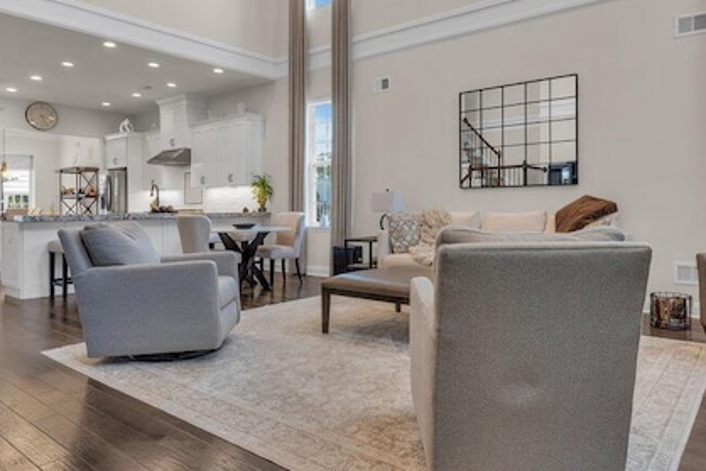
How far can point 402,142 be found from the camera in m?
6.26

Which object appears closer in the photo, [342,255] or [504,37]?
[504,37]

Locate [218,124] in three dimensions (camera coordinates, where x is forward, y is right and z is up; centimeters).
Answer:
(852, -220, 189)

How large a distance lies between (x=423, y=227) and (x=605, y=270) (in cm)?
403

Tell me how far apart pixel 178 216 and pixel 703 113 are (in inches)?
225

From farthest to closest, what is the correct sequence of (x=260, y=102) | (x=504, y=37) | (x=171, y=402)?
(x=260, y=102) > (x=504, y=37) > (x=171, y=402)

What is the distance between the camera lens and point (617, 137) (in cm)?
447

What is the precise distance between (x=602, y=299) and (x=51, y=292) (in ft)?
19.8

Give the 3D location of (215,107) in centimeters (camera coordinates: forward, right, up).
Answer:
(917, -243, 234)

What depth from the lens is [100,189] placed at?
11249 mm

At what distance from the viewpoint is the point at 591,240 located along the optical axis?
148 cm

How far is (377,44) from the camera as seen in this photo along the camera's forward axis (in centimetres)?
647

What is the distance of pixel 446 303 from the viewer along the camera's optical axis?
4.78 ft

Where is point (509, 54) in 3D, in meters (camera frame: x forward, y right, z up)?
(5.23, 1.75, 2.01)

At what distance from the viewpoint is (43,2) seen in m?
5.52

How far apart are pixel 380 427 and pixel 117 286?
1.93m

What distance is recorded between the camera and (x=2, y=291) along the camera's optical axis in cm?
659

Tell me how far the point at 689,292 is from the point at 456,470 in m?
3.76

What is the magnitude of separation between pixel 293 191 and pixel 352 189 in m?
1.14

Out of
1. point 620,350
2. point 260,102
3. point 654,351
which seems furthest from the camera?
point 260,102

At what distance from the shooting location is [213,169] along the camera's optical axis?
8.66 meters

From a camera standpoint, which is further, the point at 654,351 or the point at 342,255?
the point at 342,255

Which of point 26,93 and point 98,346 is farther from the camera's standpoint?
point 26,93
